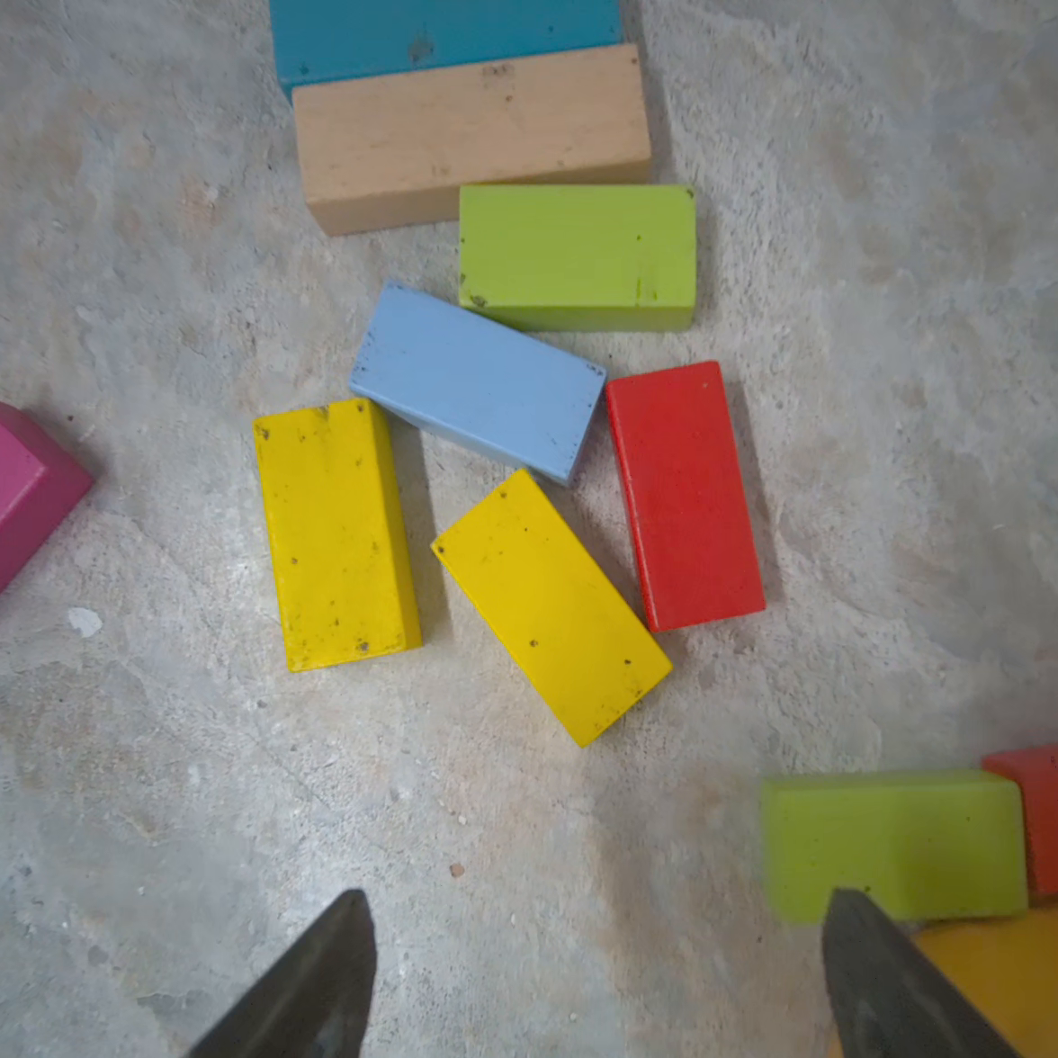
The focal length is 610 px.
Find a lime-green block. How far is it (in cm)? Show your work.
Position in the image: (578, 256)
Opposite edges: (460, 257), (695, 257)
Apparent size = 695 − 460 = 235 px
Actual size ≈ 6.1 cm
Distance = focal length × actual size / apparent size = 610 × 6.1 / 235 = 15.8 cm
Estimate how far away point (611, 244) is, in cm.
15.7
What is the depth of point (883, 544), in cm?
16.9
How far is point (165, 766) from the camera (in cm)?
16.3
